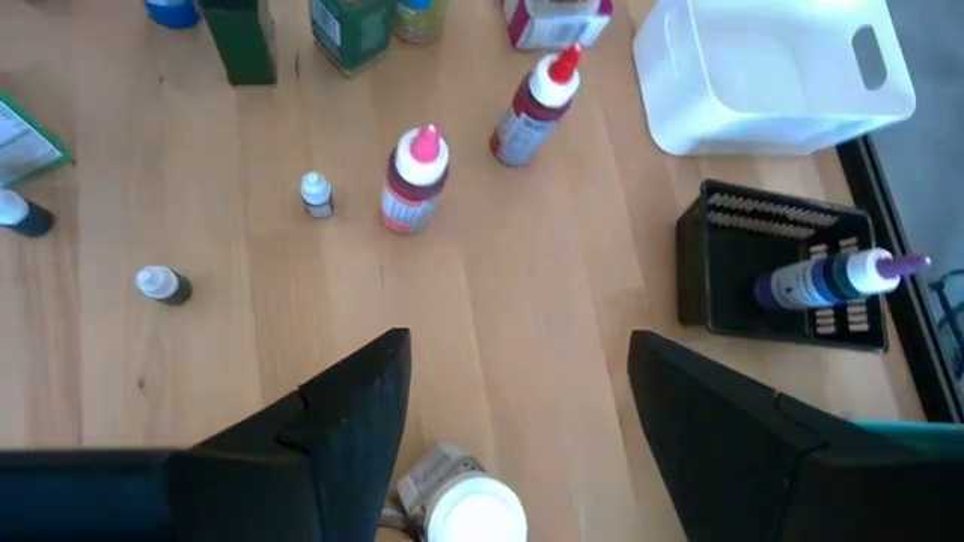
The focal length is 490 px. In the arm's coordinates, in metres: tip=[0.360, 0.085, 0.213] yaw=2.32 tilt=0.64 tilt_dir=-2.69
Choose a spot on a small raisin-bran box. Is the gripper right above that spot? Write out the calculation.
Small raisin-bran box: pixel (558, 32)
Where the gripper would land: (422, 379)
Gap right in the picture ≈ 0.096 m
Gap up in the picture ≈ 0.269 m
Picture right, in the arm's axes = (cos(yaw), sin(yaw)) = (cos(2.32), sin(2.32)) = (-0.681, 0.732)
Picture up, in the arm's axes = (-sin(yaw), cos(yaw)) = (-0.732, -0.681)
Move = gap right · picture right + gap up · picture up = 0.096 · (-0.681, 0.732) + 0.269 · (-0.732, -0.681) = (-0.262, -0.113) m
Goal = tip + move = (0.360, 0.085) + (-0.262, -0.113) = (0.098, -0.028) m
Distance to move = √((-0.262)² + (-0.113)²) = 0.285 m
Lined up (within 0.02 m)? 0.285 ≥ 0.02, so no
